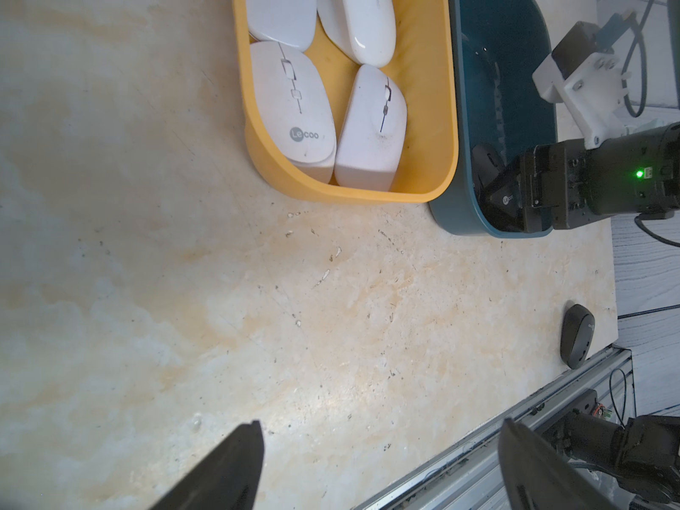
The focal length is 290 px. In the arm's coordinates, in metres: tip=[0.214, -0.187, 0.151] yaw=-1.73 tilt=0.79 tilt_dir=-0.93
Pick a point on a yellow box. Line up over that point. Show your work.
Yellow box: at (421, 66)
Spot straight below the gripper: (264, 353)
Error right in the picture ≈ 0.117 m
Error up in the picture ≈ 0.224 m
Picture right, in the arm's axes = (cos(yaw), sin(yaw)) = (cos(-1.73), sin(-1.73)) = (-0.159, -0.987)
Picture up, in the arm's axes = (-sin(yaw), cos(yaw)) = (0.987, -0.159)
Move = error right · picture right + error up · picture up = 0.117 · (-0.159, -0.987) + 0.224 · (0.987, -0.159) = (0.202, -0.151) m
Goal = tip + move = (0.214, -0.187) + (0.202, -0.151) = (0.416, -0.338) m
Length of the move = √(0.202² + (-0.151)²) = 0.252 m
Lined up before moving (within 0.02 m)? 0.252 ≥ 0.02, so no
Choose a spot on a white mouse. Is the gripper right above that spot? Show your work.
White mouse: at (373, 131)
Spot straight below the gripper: (264, 353)
Error right in the picture ≈ 0.074 m
Error up in the picture ≈ 0.162 m
Picture right, in the arm's axes = (cos(yaw), sin(yaw)) = (cos(-1.73), sin(-1.73)) = (-0.159, -0.987)
Picture up, in the arm's axes = (-sin(yaw), cos(yaw)) = (0.987, -0.159)
Move = error right · picture right + error up · picture up = 0.074 · (-0.159, -0.987) + 0.162 · (0.987, -0.159) = (0.148, -0.099) m
Goal = tip + move = (0.214, -0.187) + (0.148, -0.099) = (0.362, -0.286) m
Length of the move = √(0.148² + (-0.099)²) = 0.178 m
Lined up (within 0.02 m)? 0.178 ≥ 0.02, so no
